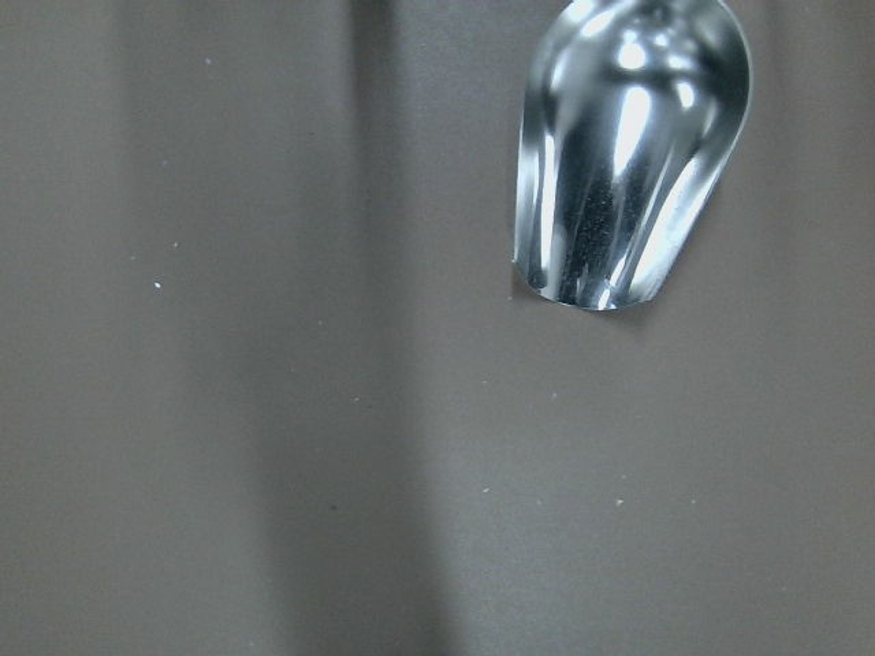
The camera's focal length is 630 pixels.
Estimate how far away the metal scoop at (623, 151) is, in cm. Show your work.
True size ≈ 9.6 cm
Edge pixels: (521, 143), (726, 160)
Size in pixels = √((726 - 521)² + (160 - 143)²) = 206 px
Depth = focal length × true size / size in pixels = 630 × 9.6 / 206 = 29.4 cm
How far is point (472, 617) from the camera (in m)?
0.33
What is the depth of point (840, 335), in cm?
31.3
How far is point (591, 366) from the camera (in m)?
0.32
